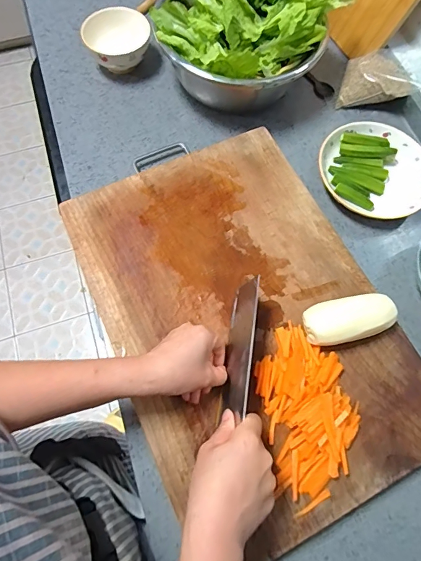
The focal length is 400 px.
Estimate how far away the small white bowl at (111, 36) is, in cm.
70.1
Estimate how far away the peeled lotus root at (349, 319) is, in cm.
50.1
